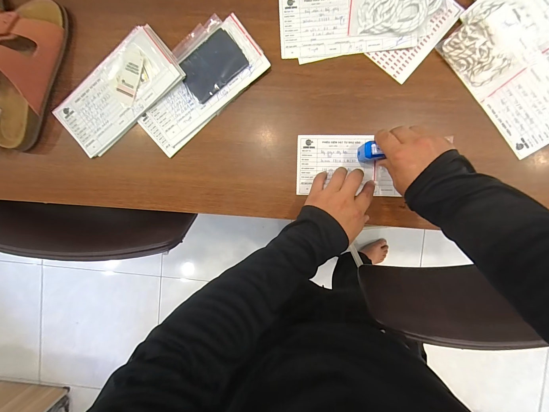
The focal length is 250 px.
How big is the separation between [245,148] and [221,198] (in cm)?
9.4

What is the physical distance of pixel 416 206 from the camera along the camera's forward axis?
0.317 m

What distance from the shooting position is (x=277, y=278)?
1.008ft

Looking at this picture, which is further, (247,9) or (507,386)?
(507,386)

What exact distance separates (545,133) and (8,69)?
0.832 meters

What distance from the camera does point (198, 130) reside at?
17.10 inches

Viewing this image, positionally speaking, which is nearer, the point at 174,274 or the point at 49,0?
the point at 49,0

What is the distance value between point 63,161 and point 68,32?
0.727 ft

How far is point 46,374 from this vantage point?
1.170 metres

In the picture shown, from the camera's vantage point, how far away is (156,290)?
3.913 ft

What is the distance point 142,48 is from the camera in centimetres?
41.4

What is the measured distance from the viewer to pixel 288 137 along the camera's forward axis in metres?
0.424

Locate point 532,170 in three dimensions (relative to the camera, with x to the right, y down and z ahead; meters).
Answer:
(0.411, -0.056, 0.406)

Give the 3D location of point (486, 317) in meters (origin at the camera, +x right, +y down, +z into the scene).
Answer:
(0.322, 0.169, 0.388)

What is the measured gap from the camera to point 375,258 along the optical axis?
1.129m

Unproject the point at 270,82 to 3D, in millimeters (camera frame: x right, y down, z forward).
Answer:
(-6, -203, 421)

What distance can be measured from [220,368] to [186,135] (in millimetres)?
351

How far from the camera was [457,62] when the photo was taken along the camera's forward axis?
0.395 meters

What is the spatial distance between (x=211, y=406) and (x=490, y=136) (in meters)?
0.527

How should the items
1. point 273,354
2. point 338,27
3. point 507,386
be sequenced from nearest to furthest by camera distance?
point 273,354
point 338,27
point 507,386

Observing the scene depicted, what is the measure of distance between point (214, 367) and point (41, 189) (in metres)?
0.491

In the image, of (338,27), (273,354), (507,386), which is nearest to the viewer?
(273,354)

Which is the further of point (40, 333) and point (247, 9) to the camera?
point (40, 333)
